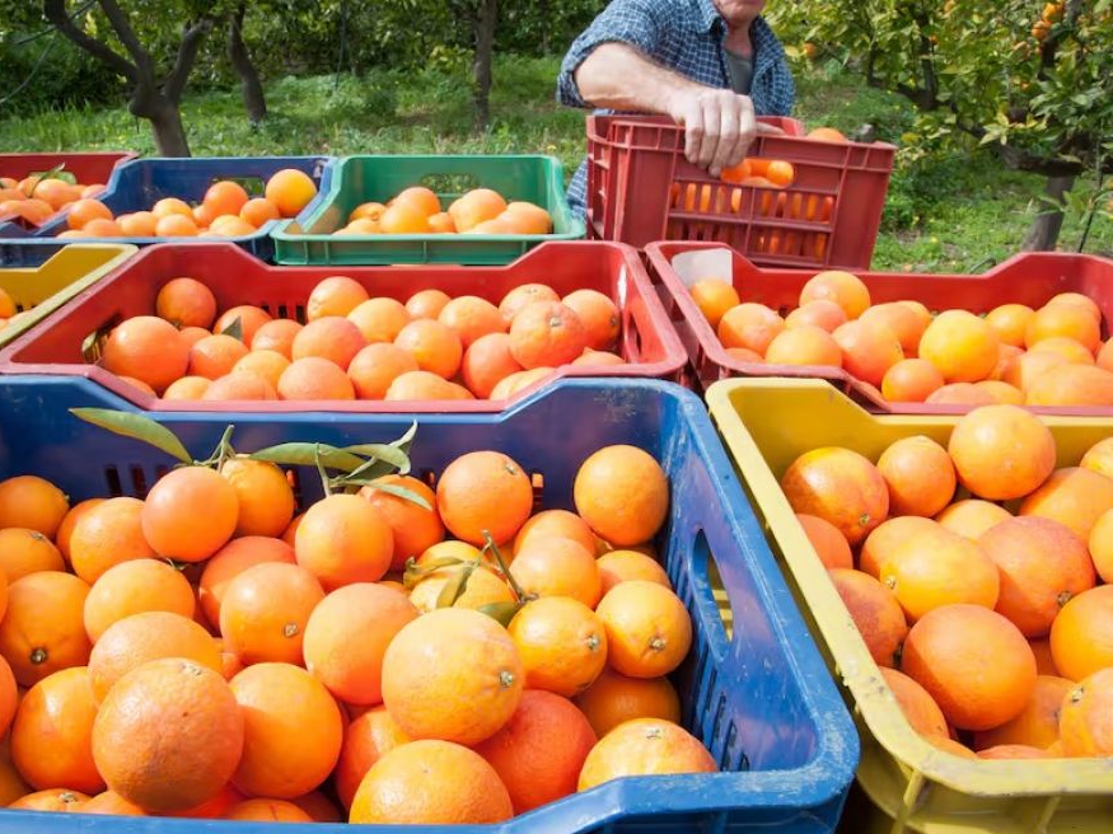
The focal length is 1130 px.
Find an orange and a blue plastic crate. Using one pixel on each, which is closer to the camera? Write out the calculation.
Orange: pixel (430, 788), depth ≈ 53.7 cm
Blue plastic crate: pixel (144, 196), depth ≈ 142.3 cm
Comparison: 53.7 < 142.3
Closer: orange
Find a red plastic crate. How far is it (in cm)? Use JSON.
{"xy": [298, 282], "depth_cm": 100.2}
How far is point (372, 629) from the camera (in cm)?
62.5
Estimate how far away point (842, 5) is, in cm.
154.0
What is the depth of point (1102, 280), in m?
0.972
